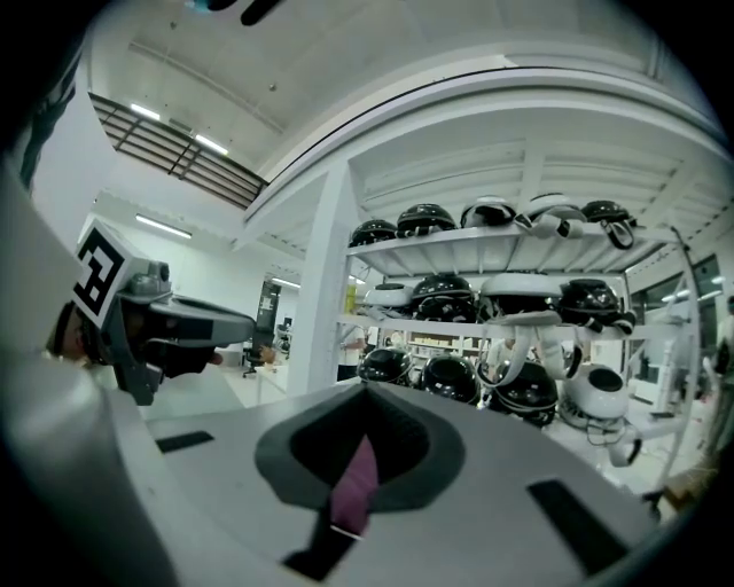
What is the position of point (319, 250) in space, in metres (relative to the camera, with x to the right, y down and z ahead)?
(-0.306, -0.292, 1.065)

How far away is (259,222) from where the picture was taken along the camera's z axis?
2186mm

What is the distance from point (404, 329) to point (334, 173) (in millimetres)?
1295

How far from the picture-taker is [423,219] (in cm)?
76.7

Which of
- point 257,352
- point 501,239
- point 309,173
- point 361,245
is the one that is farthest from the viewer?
point 257,352

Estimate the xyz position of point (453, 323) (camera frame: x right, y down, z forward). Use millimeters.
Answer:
(347, 112, 651)

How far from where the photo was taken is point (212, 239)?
302.8 cm

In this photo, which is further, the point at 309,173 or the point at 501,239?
the point at 309,173

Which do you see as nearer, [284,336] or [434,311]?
[434,311]

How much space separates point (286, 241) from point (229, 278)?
1682 millimetres

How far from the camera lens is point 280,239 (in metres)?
3.193

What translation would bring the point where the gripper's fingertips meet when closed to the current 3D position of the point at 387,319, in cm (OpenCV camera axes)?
(10.2, 5.8, 71.7)

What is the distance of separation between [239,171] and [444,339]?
667.4cm

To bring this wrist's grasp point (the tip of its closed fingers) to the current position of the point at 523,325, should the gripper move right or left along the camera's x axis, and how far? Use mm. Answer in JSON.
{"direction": "right", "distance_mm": 555}

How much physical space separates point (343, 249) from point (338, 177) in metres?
0.599

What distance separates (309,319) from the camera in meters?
0.984

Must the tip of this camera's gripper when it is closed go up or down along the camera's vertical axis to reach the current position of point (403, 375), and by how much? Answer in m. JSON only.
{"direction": "down", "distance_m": 0.431}

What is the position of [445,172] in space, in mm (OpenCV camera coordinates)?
(753, -1193, 1378)

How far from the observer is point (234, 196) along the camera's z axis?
242.6 cm

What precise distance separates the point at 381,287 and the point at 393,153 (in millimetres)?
1014

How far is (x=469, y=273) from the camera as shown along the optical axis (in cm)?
115.7

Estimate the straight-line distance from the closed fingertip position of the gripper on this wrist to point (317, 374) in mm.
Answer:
973

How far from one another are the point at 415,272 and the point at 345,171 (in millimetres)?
958

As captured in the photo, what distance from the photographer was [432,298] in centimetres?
69.8

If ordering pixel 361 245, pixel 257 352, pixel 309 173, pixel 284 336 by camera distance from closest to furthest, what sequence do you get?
pixel 361 245, pixel 309 173, pixel 257 352, pixel 284 336

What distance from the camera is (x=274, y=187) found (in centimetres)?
183.2

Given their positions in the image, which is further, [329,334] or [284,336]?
[284,336]
